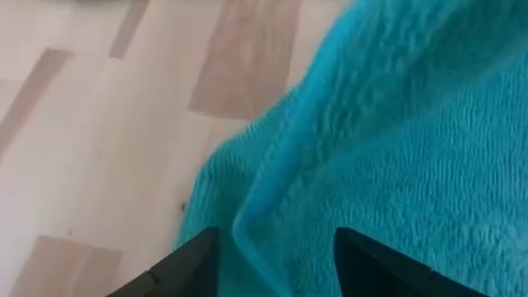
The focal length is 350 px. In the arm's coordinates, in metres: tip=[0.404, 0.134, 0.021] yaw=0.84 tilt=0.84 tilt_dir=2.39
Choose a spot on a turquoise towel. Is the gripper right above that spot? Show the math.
Turquoise towel: at (418, 149)
Spot straight below the gripper: (269, 263)
Offset right in the picture: about 0.072 m
Offset up in the picture: about 0.053 m
Picture right, in the arm's axes = (cos(yaw), sin(yaw)) = (cos(0.84), sin(0.84)) = (0.667, 0.745)
Picture up, in the arm's axes = (-sin(yaw), cos(yaw)) = (-0.745, 0.667)
Move = offset right * picture right + offset up * picture up = 0.072 * (0.667, 0.745) + 0.053 * (-0.745, 0.667) = (0.009, 0.089) m
Target = tip + move = (0.404, 0.134) + (0.009, 0.089) = (0.413, 0.223) m
Distance to move = sqrt(0.009^2 + 0.089^2) = 0.089 m
Lined up (within 0.02 m)? 0.089 >= 0.02, so no
